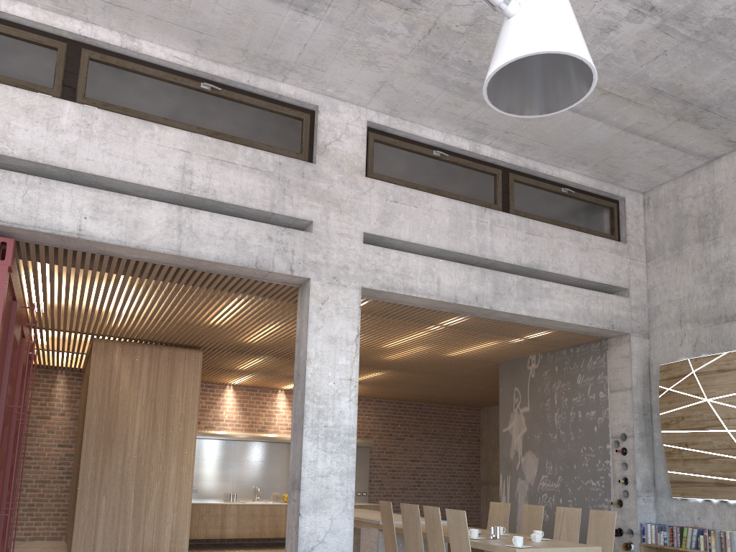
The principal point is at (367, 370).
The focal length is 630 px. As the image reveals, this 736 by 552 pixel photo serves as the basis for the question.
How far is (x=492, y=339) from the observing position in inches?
322

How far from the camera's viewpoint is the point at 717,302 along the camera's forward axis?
6971 mm

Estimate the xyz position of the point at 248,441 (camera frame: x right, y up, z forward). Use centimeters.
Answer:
(-246, -145, 1295)

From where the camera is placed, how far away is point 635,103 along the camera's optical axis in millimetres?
6159

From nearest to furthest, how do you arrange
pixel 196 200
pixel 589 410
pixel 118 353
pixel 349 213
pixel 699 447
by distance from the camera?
pixel 196 200
pixel 349 213
pixel 699 447
pixel 589 410
pixel 118 353

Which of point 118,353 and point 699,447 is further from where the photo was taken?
point 118,353

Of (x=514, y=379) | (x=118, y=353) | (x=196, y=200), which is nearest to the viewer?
(x=196, y=200)

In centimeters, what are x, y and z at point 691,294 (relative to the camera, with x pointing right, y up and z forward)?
(373, 89, 728)

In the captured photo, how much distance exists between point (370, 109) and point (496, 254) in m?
2.00

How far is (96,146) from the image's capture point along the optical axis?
5162 mm

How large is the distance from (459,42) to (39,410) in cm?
1002

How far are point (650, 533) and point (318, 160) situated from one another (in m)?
5.43

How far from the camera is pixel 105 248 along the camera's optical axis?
17.1ft

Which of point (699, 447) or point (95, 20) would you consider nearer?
point (95, 20)

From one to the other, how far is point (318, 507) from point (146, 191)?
312 centimetres

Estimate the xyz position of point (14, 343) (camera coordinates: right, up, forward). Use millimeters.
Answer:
(-3437, 270, 6132)

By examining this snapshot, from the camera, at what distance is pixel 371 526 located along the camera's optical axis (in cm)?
793

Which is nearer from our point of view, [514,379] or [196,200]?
[196,200]

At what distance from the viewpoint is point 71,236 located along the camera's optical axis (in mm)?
4984

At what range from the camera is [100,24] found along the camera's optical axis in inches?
208

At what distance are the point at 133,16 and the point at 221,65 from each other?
83 cm

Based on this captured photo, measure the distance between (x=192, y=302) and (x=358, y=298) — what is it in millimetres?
1988

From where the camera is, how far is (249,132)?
589 cm
